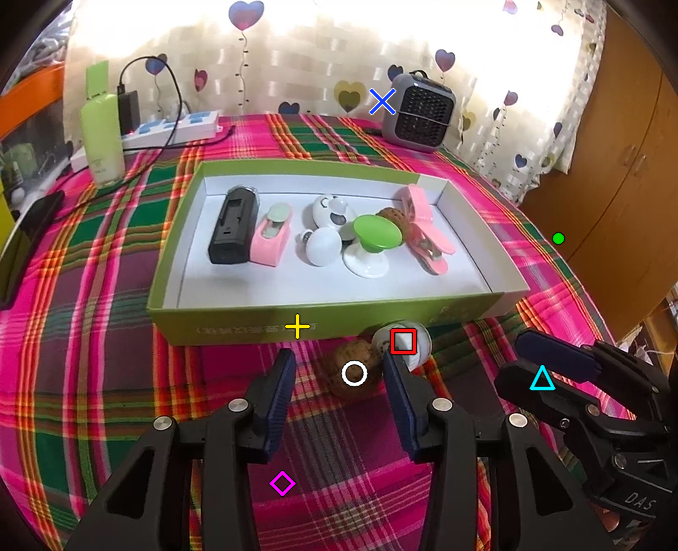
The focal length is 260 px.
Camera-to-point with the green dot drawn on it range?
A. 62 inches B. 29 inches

B

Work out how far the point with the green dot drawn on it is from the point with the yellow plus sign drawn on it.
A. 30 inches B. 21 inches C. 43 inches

C

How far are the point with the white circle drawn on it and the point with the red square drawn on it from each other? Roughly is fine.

1 inch

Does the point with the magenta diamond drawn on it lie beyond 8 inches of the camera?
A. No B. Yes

A

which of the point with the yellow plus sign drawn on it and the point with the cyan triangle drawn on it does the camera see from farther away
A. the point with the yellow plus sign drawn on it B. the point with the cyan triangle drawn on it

A

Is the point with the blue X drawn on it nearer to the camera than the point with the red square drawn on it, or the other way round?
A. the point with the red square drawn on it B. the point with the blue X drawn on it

A

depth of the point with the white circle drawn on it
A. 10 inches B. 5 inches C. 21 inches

B

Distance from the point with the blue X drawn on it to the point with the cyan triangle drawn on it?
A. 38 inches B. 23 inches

B

